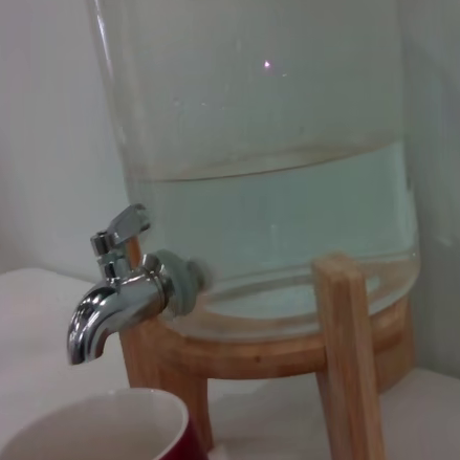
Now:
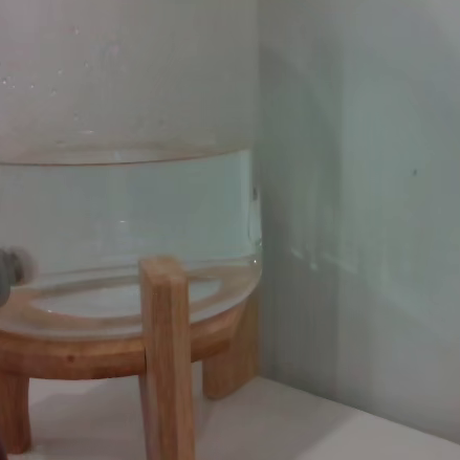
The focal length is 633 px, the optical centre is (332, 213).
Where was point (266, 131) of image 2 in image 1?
[403, 121]
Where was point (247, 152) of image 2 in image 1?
[399, 144]
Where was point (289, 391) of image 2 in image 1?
[450, 381]
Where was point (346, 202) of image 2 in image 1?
out of view
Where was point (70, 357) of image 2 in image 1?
[257, 358]
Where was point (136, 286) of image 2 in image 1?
[308, 286]
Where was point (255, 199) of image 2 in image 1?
[408, 190]
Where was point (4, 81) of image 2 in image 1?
[173, 102]
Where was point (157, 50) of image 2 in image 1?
[308, 54]
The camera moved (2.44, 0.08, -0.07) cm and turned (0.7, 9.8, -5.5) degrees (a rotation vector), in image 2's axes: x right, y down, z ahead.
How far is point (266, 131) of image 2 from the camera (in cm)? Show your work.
Match in image 1: (403, 121)
Lens distortion: small
Corrected for the turn = (403, 121) rotated by (-0.7, -9.8, 5.5) degrees = (303, 131)
Parallax in x = 303 - 266 = 37 px
Pixels from centre = 303 - 332 = -29 px
Depth = (focal length * move right - pixels from centre * move ahead) / parallax = (633 * 2.44 - (-29) * (-0.07)) / 37 = (1544.52 - 2.03) / 37 = 1542.49 / 37 = 41.7 cm
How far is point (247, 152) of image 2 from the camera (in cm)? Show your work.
Match in image 1: (399, 144)
Lens distortion: small
Corrected for the turn = (399, 144) rotated by (-0.7, -9.8, 5.5) degrees = (296, 154)
Parallax in x = 296 - 247 = 49 px
Pixels from centre = 296 - 332 = -36 px
Depth = (focal length * move right - pixels from centre * move ahead) / parallax = (633 * 2.44 - (-36) * (-0.07)) / 49 = (1544.52 - 2.52) / 49 = 1542 / 49 = 31.5 cm
